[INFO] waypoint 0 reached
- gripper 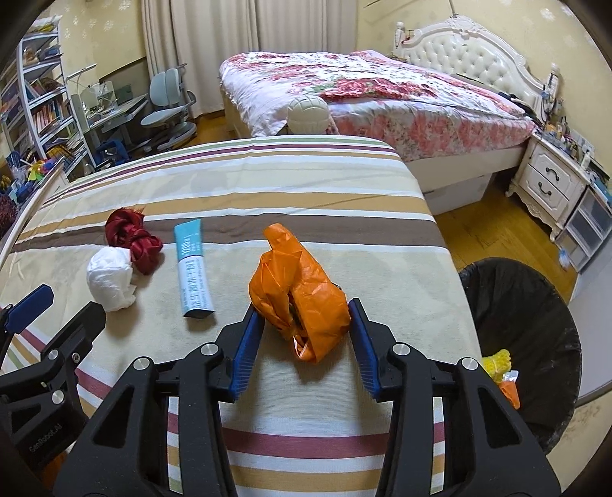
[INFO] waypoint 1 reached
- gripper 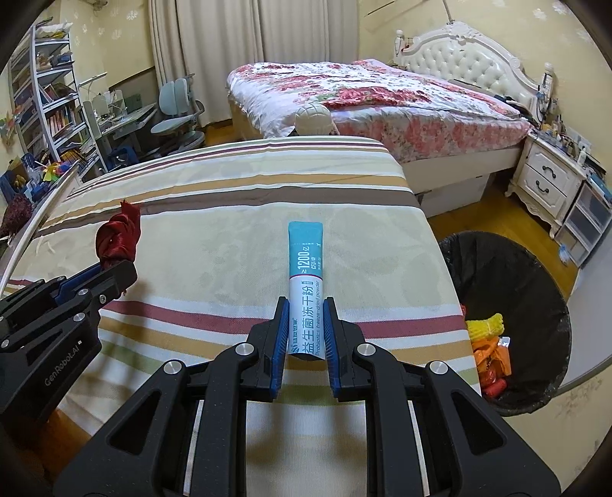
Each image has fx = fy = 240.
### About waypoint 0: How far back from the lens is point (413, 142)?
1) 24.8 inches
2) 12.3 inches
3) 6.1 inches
1

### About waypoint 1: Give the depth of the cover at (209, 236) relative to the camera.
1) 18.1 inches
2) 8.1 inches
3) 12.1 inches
2

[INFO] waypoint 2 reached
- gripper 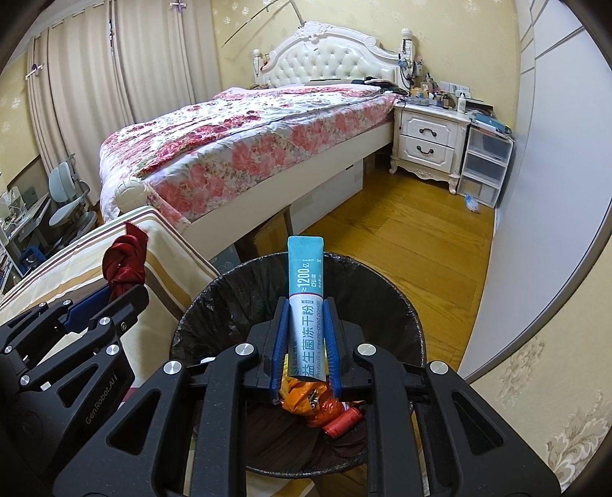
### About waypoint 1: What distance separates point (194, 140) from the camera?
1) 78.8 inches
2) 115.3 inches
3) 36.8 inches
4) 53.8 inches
1

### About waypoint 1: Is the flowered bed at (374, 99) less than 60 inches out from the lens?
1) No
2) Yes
2

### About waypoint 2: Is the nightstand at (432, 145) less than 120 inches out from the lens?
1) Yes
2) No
1

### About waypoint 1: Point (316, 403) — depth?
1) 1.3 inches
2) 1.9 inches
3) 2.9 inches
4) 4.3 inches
4

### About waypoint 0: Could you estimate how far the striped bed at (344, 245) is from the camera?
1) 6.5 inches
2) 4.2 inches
1

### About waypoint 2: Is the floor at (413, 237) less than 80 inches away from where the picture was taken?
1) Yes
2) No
1

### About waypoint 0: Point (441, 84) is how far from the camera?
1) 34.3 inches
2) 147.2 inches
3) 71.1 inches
1

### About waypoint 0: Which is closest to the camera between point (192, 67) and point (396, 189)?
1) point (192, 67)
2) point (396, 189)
2

